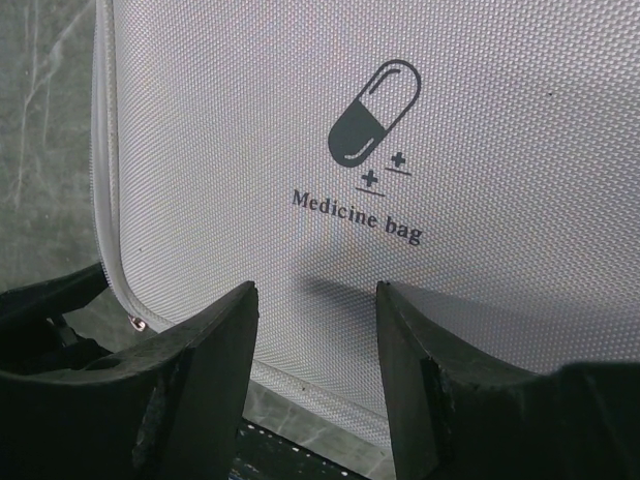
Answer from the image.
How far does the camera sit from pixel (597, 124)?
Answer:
About 4.1 inches
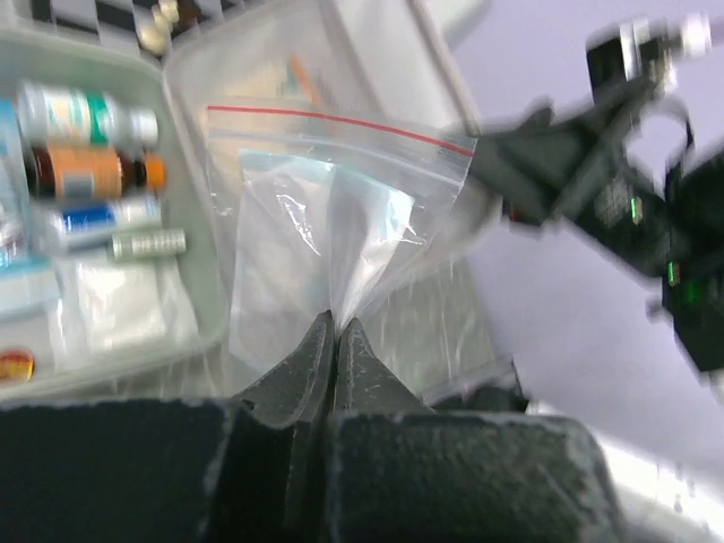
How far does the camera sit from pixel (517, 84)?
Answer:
About 29.8 inches
